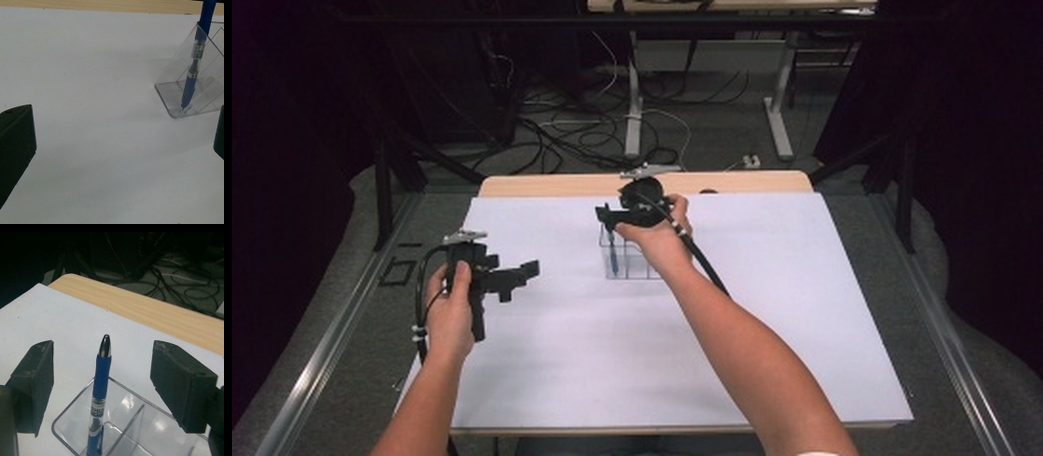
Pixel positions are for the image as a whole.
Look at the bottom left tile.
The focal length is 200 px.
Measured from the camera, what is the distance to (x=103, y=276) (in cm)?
167.0

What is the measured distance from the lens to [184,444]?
0.230 m

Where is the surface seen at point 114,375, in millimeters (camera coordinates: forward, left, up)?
(294, -2, -45)

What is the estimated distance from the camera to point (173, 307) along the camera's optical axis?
1.370 ft

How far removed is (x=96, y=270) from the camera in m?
1.696

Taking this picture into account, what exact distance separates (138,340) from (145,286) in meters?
1.299

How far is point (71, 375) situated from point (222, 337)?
0.836 feet

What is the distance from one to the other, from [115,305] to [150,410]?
24.7 cm

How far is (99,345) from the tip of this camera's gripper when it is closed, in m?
0.222

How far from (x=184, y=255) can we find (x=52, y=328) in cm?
176.4

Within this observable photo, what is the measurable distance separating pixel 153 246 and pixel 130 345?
5.292ft

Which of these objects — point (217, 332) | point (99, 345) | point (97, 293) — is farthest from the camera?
point (97, 293)

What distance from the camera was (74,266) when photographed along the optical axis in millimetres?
1413

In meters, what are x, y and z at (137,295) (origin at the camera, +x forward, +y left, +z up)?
(0.452, -0.054, 0.104)

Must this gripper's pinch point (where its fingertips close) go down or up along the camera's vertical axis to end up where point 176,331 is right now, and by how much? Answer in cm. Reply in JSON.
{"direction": "up", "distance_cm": 2.9}

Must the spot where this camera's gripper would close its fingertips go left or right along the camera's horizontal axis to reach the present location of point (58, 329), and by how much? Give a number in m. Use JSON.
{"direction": "left", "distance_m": 0.093}

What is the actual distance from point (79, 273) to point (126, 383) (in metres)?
1.349

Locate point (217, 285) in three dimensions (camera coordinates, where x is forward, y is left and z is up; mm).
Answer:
(1503, -716, 403)

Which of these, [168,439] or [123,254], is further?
[123,254]

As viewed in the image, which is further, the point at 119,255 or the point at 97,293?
the point at 119,255

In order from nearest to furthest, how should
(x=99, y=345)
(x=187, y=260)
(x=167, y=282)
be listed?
(x=99, y=345) → (x=167, y=282) → (x=187, y=260)

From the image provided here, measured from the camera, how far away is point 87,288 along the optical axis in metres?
0.484

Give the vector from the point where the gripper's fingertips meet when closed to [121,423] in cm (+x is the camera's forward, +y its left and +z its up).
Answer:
(13.4, -1.8, -8.9)

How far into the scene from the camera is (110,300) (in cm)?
44.7

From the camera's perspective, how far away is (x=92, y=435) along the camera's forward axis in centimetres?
17.0

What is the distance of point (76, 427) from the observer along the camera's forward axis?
0.244 m
